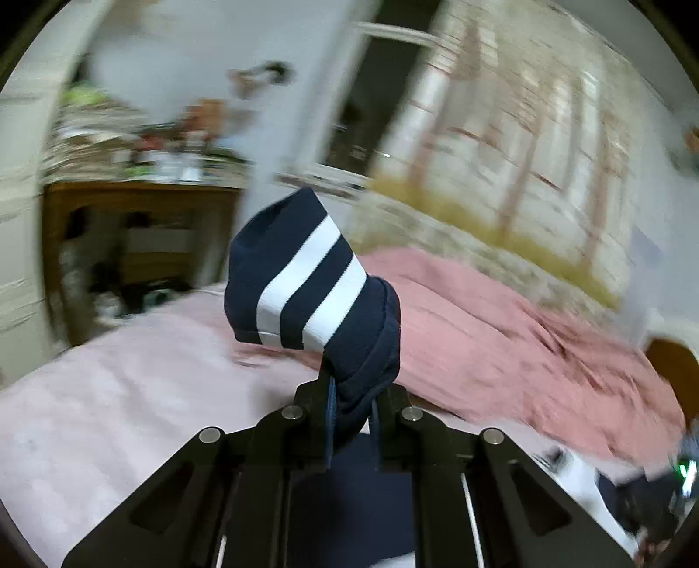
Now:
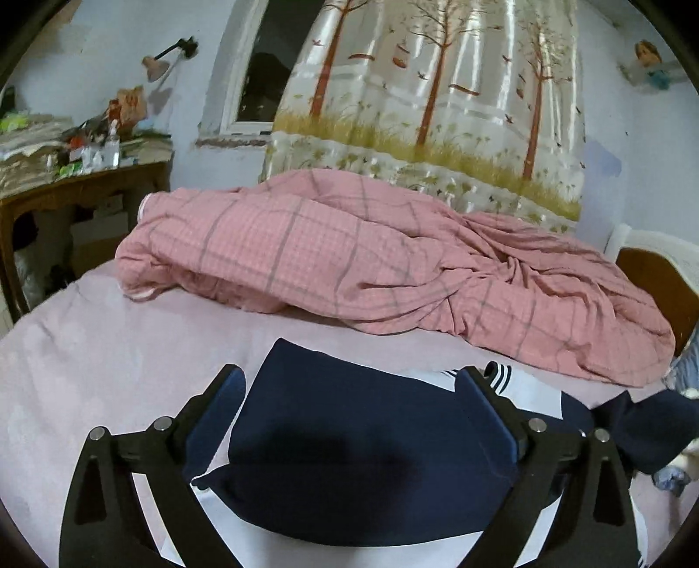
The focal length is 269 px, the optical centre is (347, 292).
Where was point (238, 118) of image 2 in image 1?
[322, 161]
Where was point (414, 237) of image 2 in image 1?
[507, 335]
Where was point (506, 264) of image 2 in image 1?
[567, 360]
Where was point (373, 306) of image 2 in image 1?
[478, 399]
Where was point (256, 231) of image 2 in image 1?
[405, 327]
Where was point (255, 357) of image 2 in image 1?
hidden
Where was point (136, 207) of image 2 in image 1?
[199, 227]
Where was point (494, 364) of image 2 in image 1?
[559, 450]
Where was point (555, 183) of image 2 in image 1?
[606, 276]
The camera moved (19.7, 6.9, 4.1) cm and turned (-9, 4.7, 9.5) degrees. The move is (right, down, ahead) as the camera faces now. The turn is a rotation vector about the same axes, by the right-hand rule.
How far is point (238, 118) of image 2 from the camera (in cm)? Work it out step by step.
Same point in image 1: (322, 161)
Lens distortion: too large to triangulate
Depth by eye ~ 108.4 cm
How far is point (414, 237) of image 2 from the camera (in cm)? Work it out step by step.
Same point in image 1: (507, 335)
Lens distortion: too large to triangulate
Depth by eye ~ 56.4 cm
